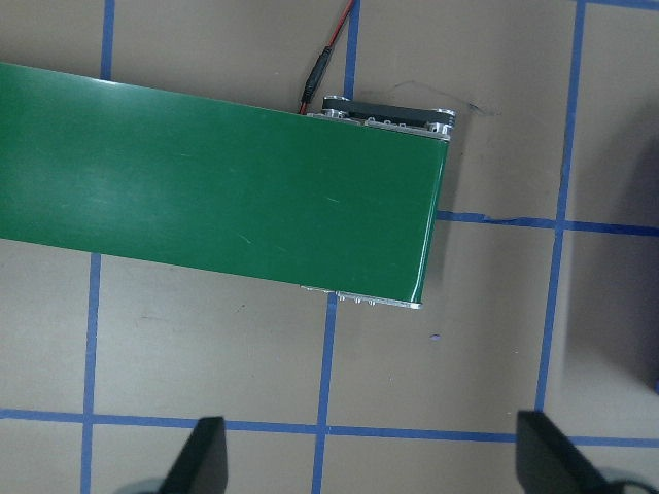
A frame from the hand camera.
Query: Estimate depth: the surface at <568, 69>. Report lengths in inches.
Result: 19.7 inches.
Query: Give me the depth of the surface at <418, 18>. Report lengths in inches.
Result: 19.2 inches.
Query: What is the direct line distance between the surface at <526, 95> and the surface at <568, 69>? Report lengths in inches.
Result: 2.1 inches.
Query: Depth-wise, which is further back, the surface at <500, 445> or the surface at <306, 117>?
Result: The surface at <500, 445>.
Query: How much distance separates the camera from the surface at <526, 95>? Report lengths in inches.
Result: 19.7 inches.
